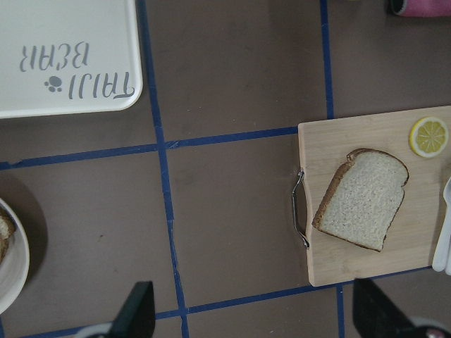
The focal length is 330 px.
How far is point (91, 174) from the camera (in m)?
0.425
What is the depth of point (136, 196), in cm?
43.6
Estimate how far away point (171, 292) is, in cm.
46.1
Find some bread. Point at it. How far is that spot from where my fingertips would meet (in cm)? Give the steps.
Where the fingertips would meet: pixel (251, 286), depth ≈ 16.0 cm
Bread: pixel (363, 196), depth ≈ 45.1 cm
Forward = object depth - fingertip depth = 45.1 - 16.0 = 29.1 cm
Right of the fingertips ≈ 17.7 cm
Down from the fingertips ≈ -1.9 cm
Straight-line distance = √(forward² + right² + down²) = √(29.1² + 17.7² + (-1.9)²) = 34.1 cm
